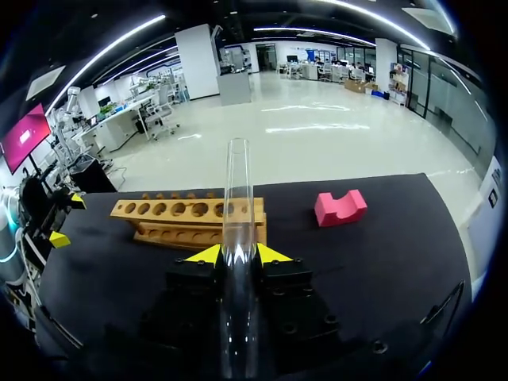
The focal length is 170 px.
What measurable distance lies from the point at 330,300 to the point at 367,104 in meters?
4.884

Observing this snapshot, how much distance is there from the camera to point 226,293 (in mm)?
81

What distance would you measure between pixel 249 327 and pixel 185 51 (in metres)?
5.289

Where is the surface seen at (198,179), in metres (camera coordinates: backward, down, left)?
(-1.649, -0.052, 0.452)

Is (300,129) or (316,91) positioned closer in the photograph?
(300,129)

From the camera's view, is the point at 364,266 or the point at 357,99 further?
the point at 357,99

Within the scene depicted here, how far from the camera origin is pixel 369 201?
262 millimetres

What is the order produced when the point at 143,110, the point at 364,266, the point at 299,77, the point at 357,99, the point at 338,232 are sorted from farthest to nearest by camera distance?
1. the point at 299,77
2. the point at 357,99
3. the point at 143,110
4. the point at 338,232
5. the point at 364,266

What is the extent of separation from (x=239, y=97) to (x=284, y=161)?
7.639 feet

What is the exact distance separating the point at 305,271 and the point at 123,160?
309.3 centimetres

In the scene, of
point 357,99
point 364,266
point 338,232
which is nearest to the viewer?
point 364,266

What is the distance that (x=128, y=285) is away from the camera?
19.1cm

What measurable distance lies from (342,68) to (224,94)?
477.9 cm

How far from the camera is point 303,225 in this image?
0.827ft

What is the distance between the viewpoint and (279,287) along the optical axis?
0.218 feet

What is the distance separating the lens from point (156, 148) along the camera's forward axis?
238.0 cm

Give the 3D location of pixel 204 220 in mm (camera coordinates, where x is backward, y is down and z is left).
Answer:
(-181, 40, 44)

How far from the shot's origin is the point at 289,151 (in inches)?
72.97

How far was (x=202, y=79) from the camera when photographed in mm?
3965

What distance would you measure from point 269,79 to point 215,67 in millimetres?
2049

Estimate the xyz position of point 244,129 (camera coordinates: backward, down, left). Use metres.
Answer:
(-2.419, -0.838, -0.002)

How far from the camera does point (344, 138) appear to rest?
1971mm

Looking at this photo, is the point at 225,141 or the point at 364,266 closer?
the point at 364,266
